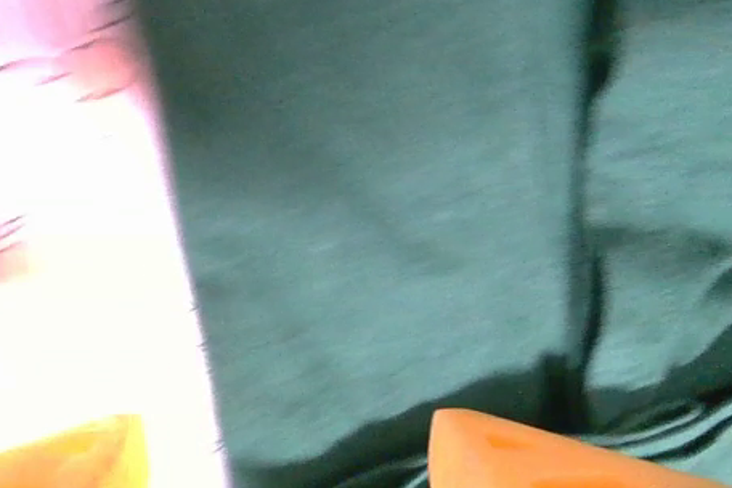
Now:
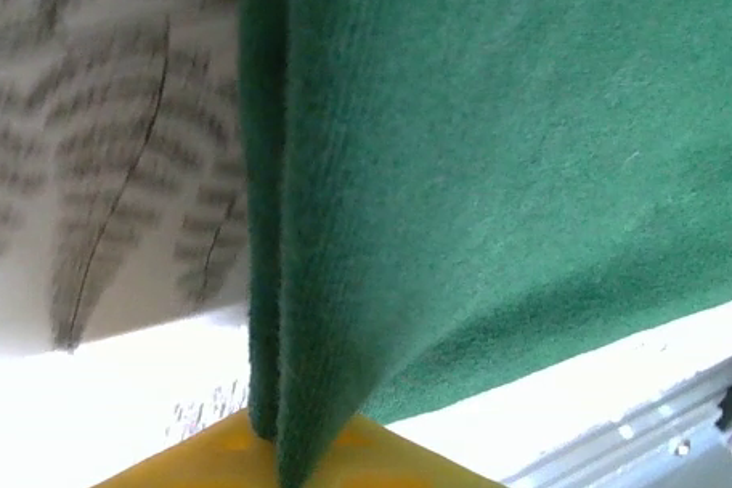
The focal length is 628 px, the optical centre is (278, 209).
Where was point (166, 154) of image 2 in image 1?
out of view
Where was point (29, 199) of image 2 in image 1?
out of view
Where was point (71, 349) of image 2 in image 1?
out of view
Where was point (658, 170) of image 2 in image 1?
out of view
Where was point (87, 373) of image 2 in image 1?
out of view
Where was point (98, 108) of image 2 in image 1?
out of view
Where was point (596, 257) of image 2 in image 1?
out of view
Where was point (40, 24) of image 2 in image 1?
out of view
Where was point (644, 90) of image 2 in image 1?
out of view
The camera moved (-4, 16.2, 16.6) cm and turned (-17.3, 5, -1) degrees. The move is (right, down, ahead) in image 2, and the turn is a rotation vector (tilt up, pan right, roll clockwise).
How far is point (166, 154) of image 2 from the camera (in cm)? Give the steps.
In image 1: out of view, so can't triangulate
Depth ≈ 8.3 cm
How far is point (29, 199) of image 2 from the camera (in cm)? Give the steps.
In image 1: out of view, so can't triangulate
Depth ≈ 7.8 cm
